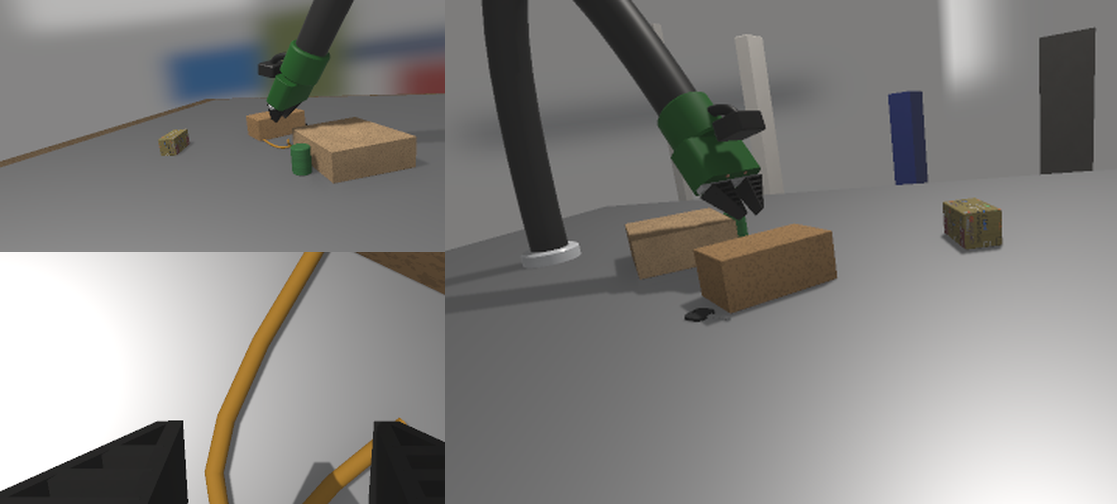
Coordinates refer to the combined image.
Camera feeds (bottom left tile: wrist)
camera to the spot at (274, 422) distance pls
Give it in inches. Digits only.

6.0

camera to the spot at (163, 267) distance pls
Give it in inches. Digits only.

6.3

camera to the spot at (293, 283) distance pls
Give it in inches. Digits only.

6.0

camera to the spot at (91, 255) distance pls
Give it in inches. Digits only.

6.4

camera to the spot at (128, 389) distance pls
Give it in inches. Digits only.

6.2

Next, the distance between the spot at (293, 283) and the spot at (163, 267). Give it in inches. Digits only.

1.5

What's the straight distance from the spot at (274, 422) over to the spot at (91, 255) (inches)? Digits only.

2.7

